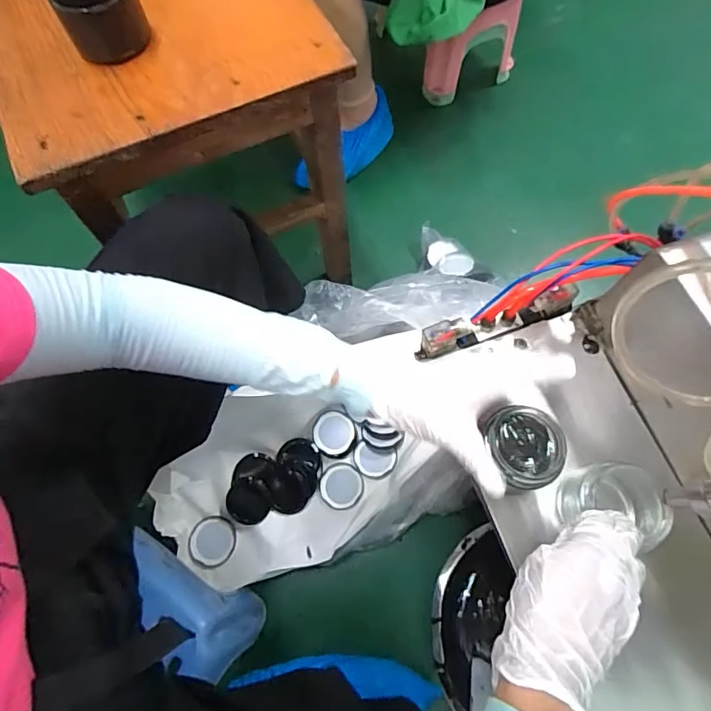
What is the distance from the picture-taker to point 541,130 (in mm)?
1093

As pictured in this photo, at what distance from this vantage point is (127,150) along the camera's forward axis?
0.388m

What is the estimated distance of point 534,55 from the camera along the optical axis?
1.065 metres

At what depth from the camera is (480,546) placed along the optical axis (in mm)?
722

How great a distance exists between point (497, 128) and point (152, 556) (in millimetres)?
1104

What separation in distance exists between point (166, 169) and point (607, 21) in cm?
113.5

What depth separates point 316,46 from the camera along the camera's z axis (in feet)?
1.383

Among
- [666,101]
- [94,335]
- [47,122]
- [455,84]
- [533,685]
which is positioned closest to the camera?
[533,685]

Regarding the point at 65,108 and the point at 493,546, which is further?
the point at 493,546

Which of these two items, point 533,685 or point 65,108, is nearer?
point 533,685

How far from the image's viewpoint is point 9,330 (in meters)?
0.254

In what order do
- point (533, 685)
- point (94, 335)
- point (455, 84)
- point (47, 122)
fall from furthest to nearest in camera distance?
1. point (455, 84)
2. point (47, 122)
3. point (94, 335)
4. point (533, 685)

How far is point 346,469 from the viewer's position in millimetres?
747

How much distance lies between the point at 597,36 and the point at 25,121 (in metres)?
1.169

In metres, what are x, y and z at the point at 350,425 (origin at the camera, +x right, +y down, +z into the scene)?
(-0.007, 0.105, 0.755)

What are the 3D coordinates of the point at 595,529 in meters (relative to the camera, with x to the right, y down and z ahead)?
(0.161, 0.116, 0.336)

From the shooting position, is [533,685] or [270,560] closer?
[533,685]

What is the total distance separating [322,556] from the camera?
691 mm

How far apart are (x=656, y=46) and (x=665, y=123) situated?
0.611 feet

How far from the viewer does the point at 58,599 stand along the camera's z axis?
35.9 cm

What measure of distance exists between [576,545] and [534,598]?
4.4 centimetres

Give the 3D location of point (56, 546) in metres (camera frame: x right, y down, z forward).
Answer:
(-0.211, 0.134, 0.357)

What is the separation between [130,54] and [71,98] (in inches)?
2.58
